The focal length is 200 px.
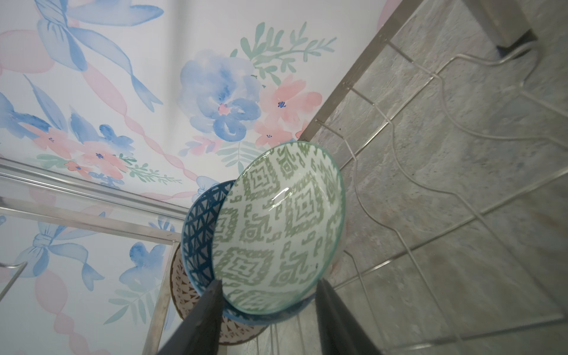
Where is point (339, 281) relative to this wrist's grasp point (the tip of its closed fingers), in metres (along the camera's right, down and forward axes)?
(0.072, 0.047, 0.105)

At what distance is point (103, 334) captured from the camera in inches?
16.66

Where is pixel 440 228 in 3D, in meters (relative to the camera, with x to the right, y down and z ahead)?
(0.122, 0.034, 0.140)

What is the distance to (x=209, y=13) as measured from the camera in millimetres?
242

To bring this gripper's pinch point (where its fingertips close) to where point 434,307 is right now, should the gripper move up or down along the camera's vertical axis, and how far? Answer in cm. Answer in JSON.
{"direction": "down", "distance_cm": 2.9}

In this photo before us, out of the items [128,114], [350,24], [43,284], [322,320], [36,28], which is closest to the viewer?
[322,320]

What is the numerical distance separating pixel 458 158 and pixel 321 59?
0.202 meters

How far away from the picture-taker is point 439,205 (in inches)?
5.71

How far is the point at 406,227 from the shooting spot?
6.28 inches

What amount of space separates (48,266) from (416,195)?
675mm

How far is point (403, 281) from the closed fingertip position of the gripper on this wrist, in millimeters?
120

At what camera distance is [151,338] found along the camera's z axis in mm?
197

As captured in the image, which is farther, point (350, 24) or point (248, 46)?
point (248, 46)

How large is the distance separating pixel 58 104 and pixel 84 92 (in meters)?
0.066

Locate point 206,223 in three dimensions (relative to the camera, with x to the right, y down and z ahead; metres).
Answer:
(-0.054, 0.037, 0.173)

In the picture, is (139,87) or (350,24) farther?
(139,87)

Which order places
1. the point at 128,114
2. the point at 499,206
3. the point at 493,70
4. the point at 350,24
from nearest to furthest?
the point at 499,206, the point at 493,70, the point at 350,24, the point at 128,114

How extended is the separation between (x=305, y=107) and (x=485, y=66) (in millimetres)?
211

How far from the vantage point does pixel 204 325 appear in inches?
2.70

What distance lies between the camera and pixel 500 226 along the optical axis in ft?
0.381

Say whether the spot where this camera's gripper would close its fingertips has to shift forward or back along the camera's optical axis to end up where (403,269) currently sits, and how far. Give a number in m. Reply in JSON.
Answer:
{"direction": "forward", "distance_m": 0.058}

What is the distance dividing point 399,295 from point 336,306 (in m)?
0.113

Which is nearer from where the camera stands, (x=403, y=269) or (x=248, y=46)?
(x=403, y=269)

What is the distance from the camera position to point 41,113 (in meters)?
0.364

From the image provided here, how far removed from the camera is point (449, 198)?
0.141 m

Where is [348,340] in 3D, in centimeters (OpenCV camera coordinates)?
(2.4, 4.6, 5.9)

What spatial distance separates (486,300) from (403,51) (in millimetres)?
219
